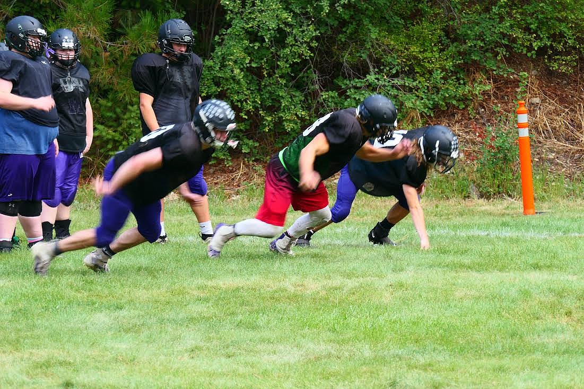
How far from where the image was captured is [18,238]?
16594 mm

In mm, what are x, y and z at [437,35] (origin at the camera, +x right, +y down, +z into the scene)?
(2784, -3053, 29766)

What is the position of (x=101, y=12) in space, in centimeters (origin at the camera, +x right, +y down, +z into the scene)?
(-325, -310, 2648)

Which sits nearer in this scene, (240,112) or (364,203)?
(364,203)

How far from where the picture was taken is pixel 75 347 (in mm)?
8516

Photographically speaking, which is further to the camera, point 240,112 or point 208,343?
point 240,112

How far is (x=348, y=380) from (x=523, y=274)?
492 cm

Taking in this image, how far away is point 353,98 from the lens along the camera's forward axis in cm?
2848

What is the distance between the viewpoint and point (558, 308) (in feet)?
33.0

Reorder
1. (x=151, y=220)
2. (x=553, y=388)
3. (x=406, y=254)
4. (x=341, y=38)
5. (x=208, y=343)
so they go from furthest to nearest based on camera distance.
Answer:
(x=341, y=38) > (x=406, y=254) > (x=151, y=220) > (x=208, y=343) > (x=553, y=388)

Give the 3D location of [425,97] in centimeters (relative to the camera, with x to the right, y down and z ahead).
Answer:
(244, -177, 2834)

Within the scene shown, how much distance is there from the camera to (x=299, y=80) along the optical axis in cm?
3011

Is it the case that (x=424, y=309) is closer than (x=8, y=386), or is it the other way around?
(x=8, y=386)

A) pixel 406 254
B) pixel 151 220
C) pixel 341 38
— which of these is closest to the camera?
pixel 151 220

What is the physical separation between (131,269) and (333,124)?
2.06 m

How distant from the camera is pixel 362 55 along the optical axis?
29.2m

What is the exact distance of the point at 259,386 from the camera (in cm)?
737

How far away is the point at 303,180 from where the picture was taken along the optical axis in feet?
40.5

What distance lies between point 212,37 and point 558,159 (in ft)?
24.7

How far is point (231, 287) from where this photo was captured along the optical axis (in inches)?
450

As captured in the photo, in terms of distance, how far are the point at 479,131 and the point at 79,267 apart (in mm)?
16708

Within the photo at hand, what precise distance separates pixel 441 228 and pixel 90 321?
30.9ft

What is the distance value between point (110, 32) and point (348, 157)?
50.6 feet
